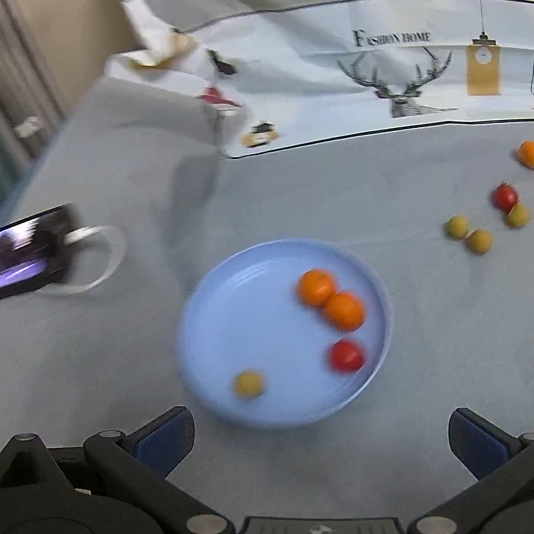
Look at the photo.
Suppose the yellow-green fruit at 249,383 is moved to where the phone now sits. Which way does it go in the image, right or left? left
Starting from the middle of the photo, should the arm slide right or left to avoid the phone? right
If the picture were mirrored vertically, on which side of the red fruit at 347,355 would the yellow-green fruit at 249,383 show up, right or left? left
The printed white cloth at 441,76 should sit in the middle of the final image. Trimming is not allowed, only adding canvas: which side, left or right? right
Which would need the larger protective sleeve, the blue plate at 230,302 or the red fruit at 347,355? the blue plate
